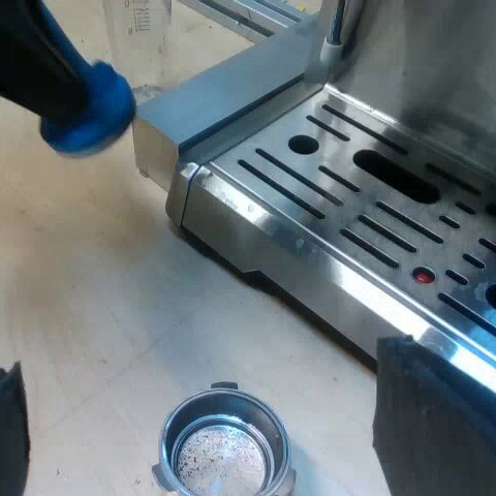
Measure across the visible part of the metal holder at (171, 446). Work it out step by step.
Actual span: about 5.8 cm
Opposite edges: (160, 439), (288, 439)
Span in the image = 288 - 160 = 128 px
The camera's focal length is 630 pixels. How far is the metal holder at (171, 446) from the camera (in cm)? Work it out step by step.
Distance = focal length * actual span / span in the image = 630 * 5.8 / 128 = 28.5 cm
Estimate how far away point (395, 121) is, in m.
0.41
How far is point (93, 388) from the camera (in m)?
0.35
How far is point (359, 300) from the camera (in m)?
0.32
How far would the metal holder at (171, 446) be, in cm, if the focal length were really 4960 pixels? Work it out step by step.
Distance = focal length * actual span / span in the image = 4960 * 5.8 / 128 = 224.8 cm
